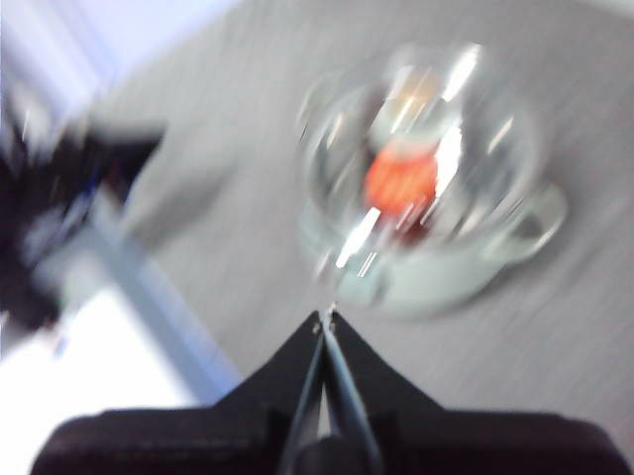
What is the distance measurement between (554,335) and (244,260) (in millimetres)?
364

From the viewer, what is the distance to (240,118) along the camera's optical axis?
71.5cm

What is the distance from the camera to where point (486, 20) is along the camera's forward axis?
73.3cm

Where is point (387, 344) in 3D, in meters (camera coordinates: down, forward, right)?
(0.118, 0.485, 0.068)

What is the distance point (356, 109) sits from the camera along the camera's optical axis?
1.658ft

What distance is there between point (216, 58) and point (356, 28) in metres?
0.253

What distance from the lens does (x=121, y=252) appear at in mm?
611

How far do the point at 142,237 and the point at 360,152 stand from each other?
321 millimetres

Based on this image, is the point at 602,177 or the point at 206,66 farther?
the point at 206,66

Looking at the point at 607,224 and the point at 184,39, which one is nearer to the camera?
the point at 607,224

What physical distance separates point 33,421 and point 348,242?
1.341ft

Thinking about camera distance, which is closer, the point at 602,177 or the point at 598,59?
the point at 602,177

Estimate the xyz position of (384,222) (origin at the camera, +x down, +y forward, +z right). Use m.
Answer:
(-0.016, 0.516, 0.069)

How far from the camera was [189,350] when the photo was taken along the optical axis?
519 millimetres

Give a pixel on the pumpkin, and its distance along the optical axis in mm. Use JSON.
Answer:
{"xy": [400, 179], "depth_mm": 470}

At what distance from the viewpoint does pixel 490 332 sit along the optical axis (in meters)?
0.473

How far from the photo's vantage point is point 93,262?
0.608 metres

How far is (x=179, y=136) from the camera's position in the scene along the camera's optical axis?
2.350ft
